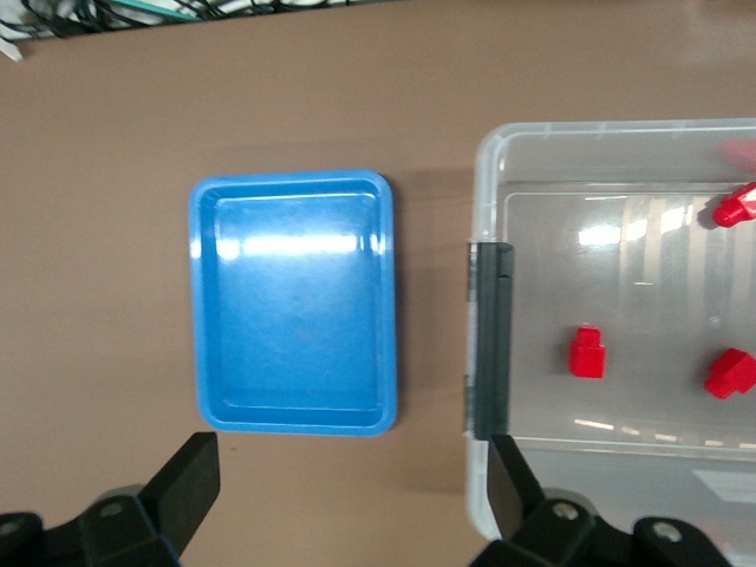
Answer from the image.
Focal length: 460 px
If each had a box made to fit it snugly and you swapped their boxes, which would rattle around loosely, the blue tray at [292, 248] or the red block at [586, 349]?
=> the red block
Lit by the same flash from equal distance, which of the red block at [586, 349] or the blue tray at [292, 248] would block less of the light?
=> the red block
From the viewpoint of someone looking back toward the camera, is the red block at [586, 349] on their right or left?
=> left
